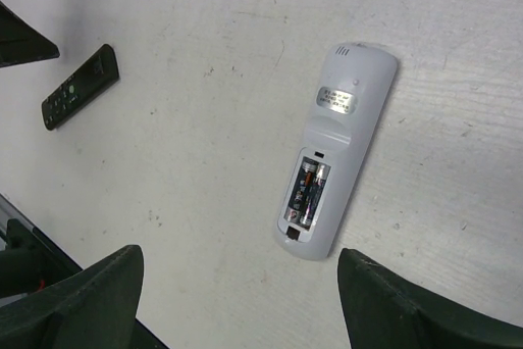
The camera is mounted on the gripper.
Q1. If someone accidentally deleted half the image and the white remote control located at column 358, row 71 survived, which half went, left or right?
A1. Left.

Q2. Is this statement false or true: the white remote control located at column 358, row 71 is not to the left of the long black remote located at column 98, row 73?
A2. True.

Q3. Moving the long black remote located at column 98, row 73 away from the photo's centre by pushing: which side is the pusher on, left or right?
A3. Right.

